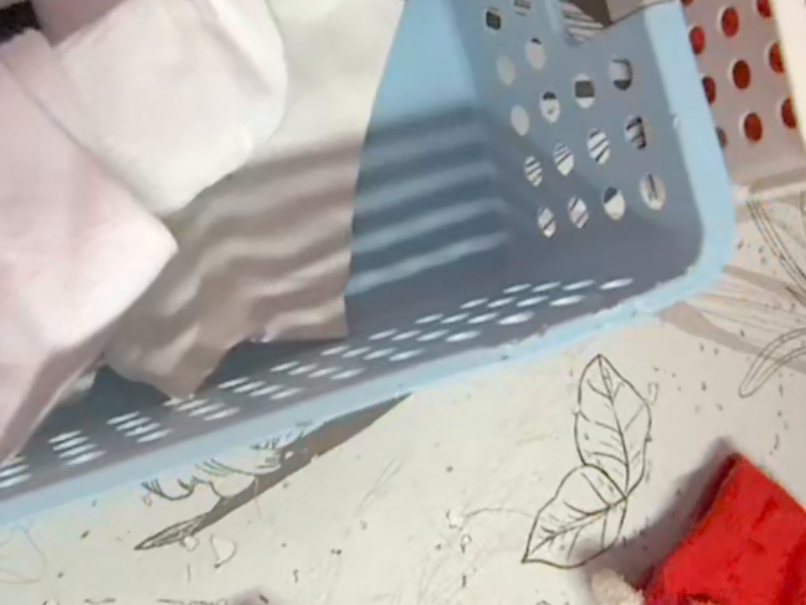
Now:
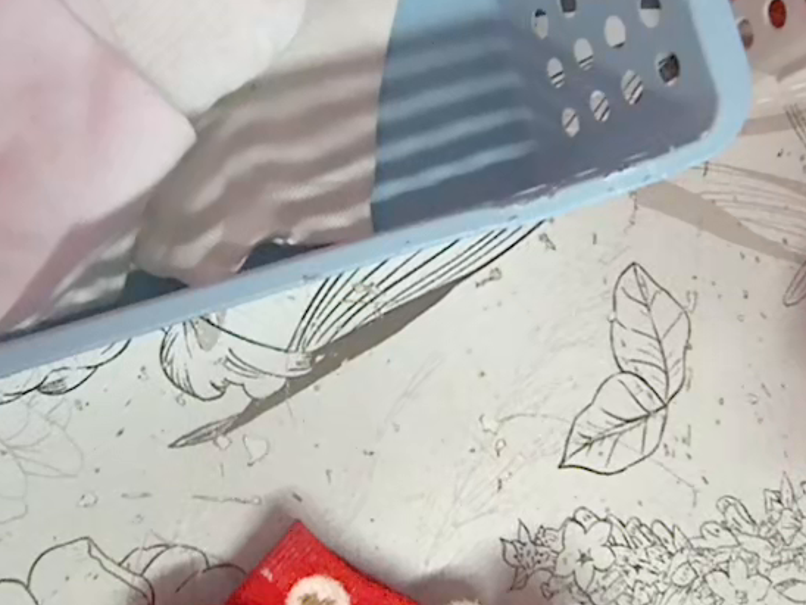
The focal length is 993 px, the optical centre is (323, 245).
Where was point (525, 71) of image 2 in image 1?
[501, 163]
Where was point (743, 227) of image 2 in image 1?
[703, 318]
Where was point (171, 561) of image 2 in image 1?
out of view
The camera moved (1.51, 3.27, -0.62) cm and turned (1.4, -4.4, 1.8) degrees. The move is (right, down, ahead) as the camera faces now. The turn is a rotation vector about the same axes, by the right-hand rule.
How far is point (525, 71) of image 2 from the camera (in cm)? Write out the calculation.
Match in image 1: (501, 163)
Lens distortion: small, but non-square pixels can throw off triangulation
Depth by eye ≈ 30.9 cm
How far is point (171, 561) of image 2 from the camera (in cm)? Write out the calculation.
Match in image 1: out of view, so can't triangulate
Depth by eye ≈ 27.2 cm
